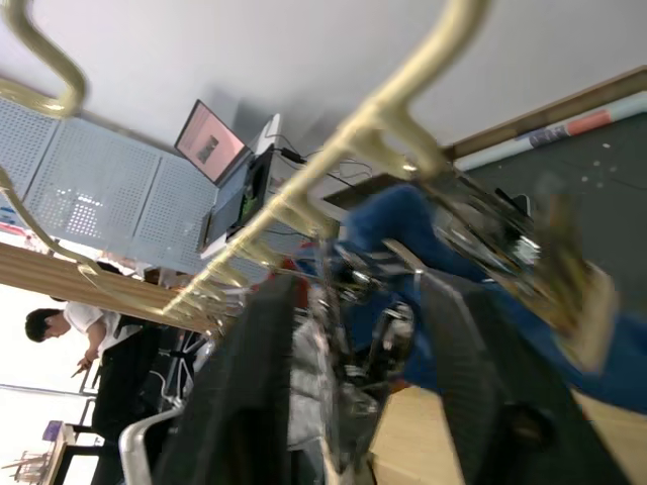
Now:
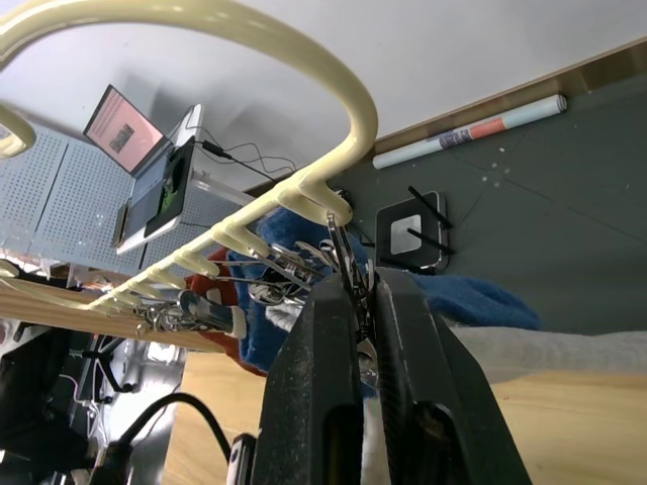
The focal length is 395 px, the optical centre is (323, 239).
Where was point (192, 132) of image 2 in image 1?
[271, 140]
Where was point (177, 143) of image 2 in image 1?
[257, 152]
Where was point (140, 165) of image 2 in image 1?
[223, 174]
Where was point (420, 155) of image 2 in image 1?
[507, 155]
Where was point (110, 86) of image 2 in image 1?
[198, 101]
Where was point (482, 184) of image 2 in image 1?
[582, 185]
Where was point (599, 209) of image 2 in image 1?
out of view
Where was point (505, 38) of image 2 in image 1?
[613, 18]
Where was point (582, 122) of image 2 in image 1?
out of view
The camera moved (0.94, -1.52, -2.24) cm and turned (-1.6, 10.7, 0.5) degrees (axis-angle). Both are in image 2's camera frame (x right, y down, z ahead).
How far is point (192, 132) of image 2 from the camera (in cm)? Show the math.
In image 1: (271, 140)
Lens distortion: small
With the camera's turn undone = (271, 140) rotated by (1.6, -10.7, -0.5) degrees = (191, 124)
Disparity in y = 124 - 132 = -8 px, too small to triangulate
Depth by eye ≈ 109.6 cm
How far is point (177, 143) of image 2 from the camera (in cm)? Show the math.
In image 1: (257, 152)
Lens distortion: small
With the camera's turn undone = (257, 152) rotated by (1.6, -10.7, -0.5) degrees = (176, 136)
Disparity in y = 136 - 143 = -7 px, too small to triangulate
Depth by eye ≈ 117.7 cm
